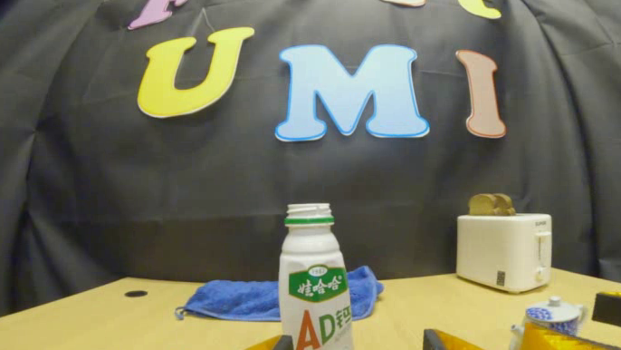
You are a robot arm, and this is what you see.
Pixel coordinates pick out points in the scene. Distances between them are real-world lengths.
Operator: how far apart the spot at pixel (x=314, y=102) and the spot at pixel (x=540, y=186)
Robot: Just about 71.3 centimeters.
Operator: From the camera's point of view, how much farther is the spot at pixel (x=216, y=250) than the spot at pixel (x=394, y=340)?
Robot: Just about 37.1 centimeters.
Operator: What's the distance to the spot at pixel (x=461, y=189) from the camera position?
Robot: The camera is 66.6 centimeters from the spot at pixel (x=461, y=189).
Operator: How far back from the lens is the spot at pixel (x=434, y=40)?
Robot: Depth: 75.0 centimeters.
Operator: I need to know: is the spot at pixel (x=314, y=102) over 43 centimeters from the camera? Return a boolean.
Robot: true
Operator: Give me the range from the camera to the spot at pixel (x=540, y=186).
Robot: Maybe 66.2 centimeters.
